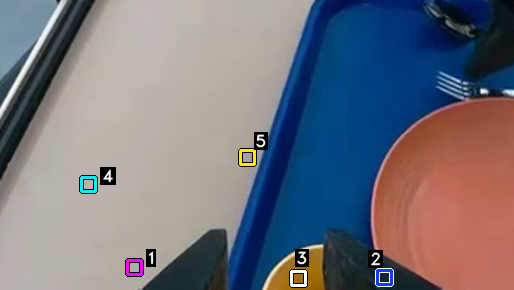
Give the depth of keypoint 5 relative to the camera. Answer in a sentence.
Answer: The camera is 46.1 cm from keypoint 5.
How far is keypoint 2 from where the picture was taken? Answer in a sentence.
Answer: It's about 8.0 cm away.
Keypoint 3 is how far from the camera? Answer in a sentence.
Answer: Keypoint 3 sits about 32.7 cm away.
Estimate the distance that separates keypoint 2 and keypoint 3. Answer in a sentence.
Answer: I get 25.8 cm.
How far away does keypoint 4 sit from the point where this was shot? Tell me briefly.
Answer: Approximately 45.3 cm.
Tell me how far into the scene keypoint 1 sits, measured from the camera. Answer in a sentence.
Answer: I'd estimate 40.9 cm.
